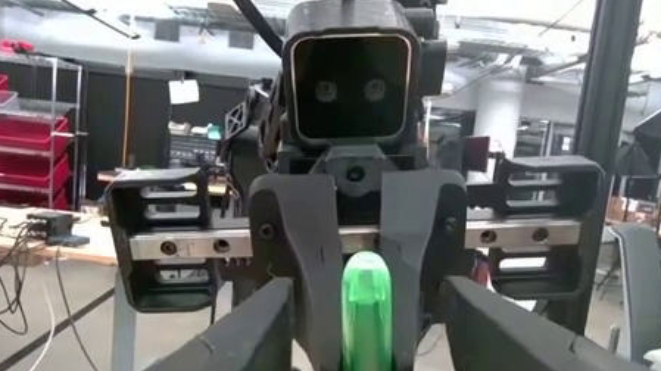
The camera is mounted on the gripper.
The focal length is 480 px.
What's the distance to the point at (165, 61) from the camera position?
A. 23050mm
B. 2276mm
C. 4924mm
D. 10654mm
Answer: C. 4924mm
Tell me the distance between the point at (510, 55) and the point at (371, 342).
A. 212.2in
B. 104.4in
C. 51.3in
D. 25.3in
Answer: A. 212.2in
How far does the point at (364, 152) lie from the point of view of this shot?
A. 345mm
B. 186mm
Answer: B. 186mm
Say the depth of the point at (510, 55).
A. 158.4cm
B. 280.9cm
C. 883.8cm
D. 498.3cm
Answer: D. 498.3cm
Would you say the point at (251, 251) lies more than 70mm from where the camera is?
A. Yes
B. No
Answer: A. Yes
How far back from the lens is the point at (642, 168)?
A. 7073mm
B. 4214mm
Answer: B. 4214mm
